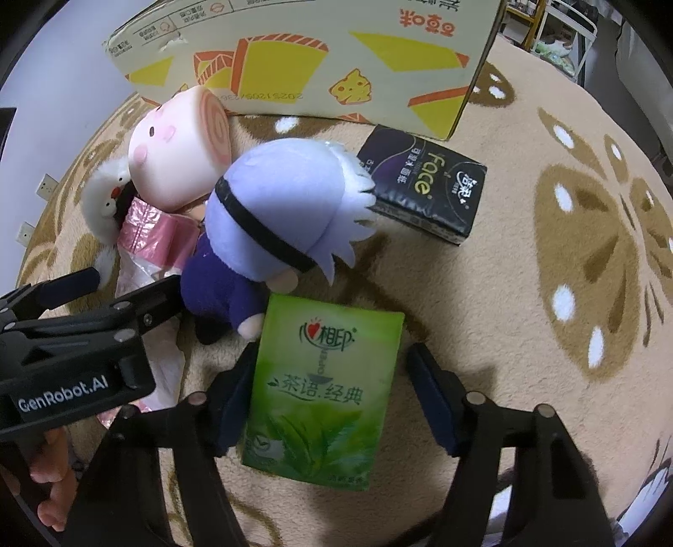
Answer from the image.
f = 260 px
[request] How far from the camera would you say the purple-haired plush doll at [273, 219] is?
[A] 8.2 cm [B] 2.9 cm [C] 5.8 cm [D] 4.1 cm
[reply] [A]
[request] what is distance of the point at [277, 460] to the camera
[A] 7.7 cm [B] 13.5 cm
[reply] [A]
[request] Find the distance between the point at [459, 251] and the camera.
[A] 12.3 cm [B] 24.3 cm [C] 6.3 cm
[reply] [A]
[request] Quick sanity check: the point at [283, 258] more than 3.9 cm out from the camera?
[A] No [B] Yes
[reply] [B]
